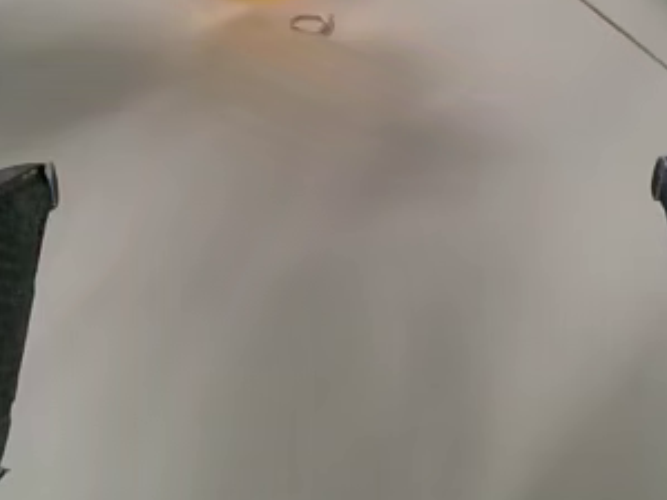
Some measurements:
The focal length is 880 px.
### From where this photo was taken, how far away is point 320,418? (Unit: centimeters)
Approximately 25.5 cm.

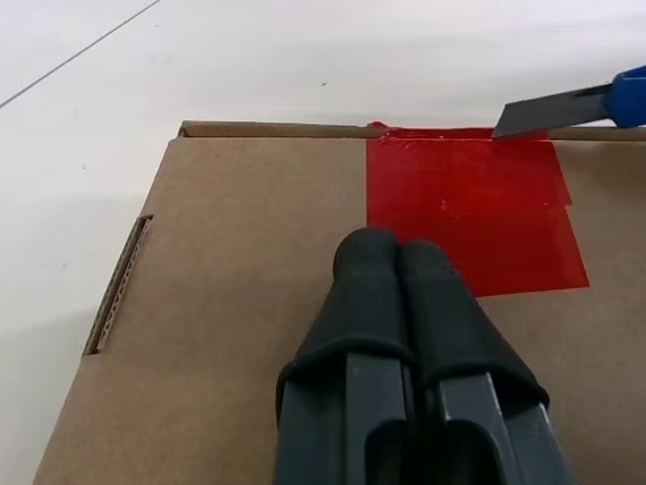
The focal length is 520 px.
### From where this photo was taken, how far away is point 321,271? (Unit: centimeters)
Approximately 11.3 cm.

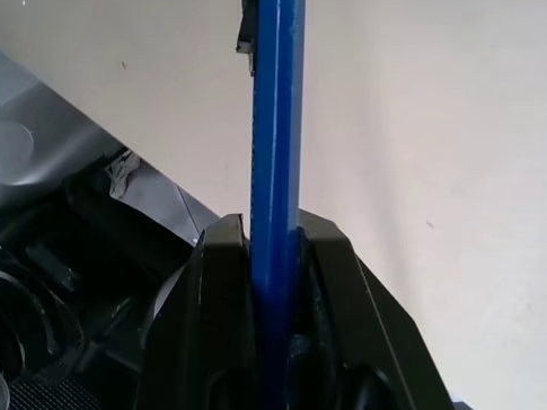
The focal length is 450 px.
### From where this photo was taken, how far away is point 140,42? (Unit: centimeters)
Approximately 17.6 cm.

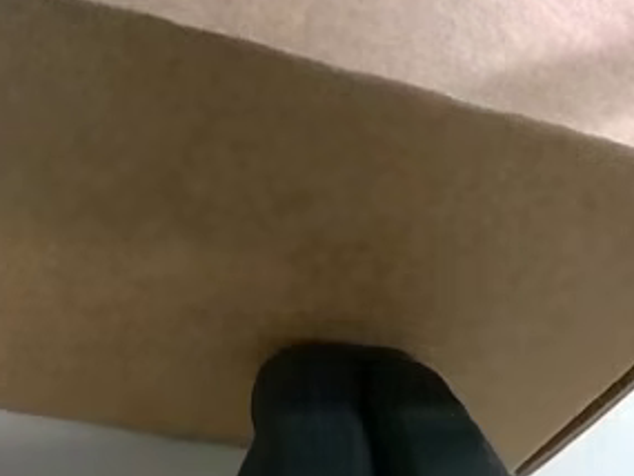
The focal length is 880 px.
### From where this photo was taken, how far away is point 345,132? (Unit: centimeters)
Approximately 7.1 cm.

